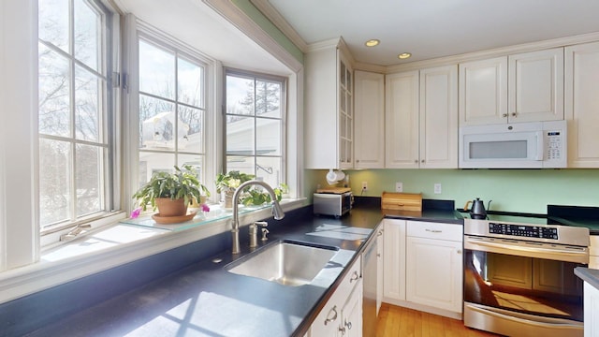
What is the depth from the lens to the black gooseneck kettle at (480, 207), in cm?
224.0
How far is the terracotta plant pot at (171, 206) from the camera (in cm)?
114.6
